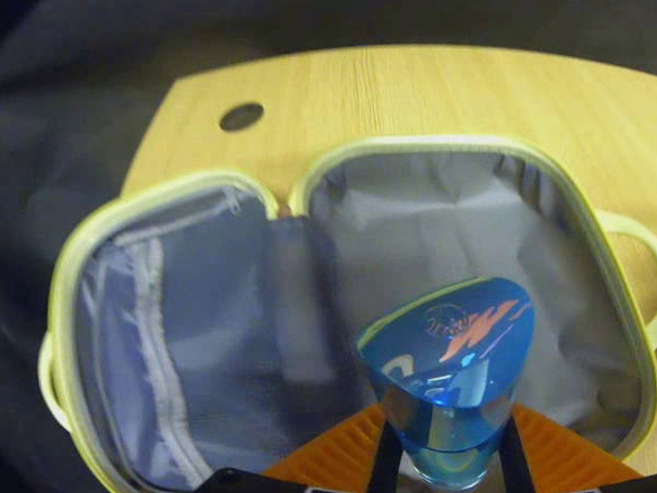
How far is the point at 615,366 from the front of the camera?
0.175m

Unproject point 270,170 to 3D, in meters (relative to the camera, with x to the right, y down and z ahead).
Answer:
(-0.066, -0.090, 0.362)

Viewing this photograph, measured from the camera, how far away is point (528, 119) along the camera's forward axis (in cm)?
34.8

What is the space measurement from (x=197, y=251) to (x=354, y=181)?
0.483ft

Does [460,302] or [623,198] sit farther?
[623,198]

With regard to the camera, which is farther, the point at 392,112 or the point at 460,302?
the point at 392,112

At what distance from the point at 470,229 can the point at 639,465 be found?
30.9 centimetres

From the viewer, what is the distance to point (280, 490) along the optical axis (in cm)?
7.2

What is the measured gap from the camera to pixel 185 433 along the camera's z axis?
0.701 feet

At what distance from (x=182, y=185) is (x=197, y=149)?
5.84 inches

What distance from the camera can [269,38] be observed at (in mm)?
405

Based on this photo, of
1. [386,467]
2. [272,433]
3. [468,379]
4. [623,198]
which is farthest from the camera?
[623,198]

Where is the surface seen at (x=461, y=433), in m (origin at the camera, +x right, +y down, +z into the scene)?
(0.032, 0.059, 0.078)

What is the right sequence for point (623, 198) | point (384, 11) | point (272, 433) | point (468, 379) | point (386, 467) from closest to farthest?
1. point (468, 379)
2. point (386, 467)
3. point (272, 433)
4. point (623, 198)
5. point (384, 11)

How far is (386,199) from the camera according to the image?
30.4cm

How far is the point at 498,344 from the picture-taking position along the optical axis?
0.072m

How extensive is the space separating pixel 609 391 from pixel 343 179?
0.291 meters

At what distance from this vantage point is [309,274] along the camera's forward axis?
0.224 metres

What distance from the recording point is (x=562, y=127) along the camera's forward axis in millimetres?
335

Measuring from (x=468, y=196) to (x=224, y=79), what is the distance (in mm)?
410

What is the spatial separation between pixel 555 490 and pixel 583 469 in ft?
0.050

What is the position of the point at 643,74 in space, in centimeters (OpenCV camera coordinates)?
(52.9, -38.4, 36.5)

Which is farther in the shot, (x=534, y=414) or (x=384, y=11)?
(x=384, y=11)
